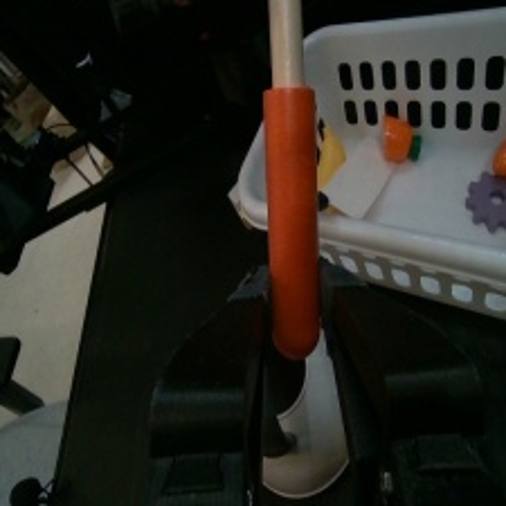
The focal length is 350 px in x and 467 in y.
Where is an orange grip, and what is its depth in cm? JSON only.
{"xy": [288, 113], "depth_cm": 11.9}
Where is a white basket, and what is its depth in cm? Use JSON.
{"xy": [464, 82], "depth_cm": 35.9}
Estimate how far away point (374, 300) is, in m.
0.10
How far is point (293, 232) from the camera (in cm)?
12.5
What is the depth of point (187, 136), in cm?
60.8
